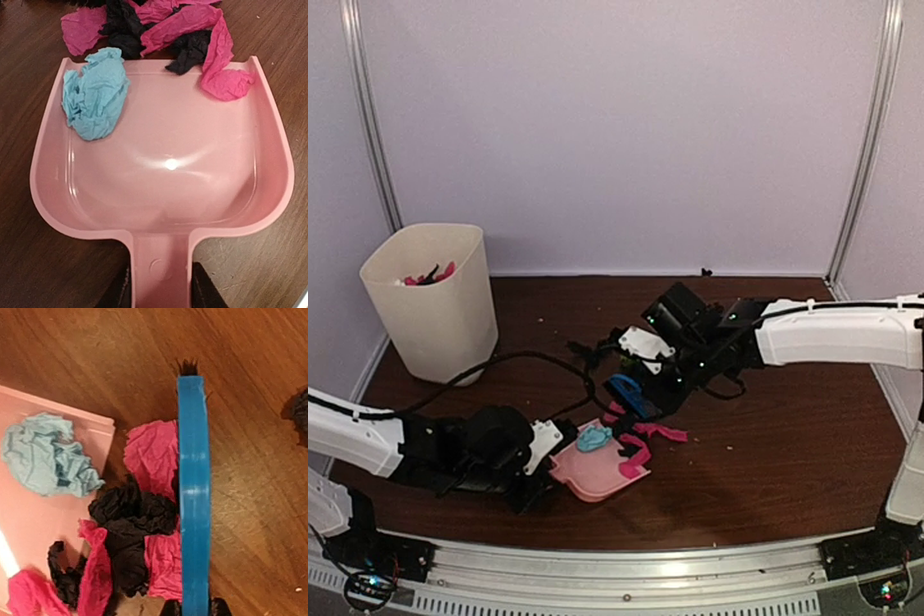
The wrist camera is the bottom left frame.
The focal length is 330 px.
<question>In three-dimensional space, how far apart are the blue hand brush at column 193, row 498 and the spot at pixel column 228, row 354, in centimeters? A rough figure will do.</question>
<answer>14</answer>
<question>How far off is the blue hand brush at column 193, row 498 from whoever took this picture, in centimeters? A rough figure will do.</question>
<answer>8</answer>
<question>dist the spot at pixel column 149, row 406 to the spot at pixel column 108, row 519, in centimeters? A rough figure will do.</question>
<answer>7</answer>
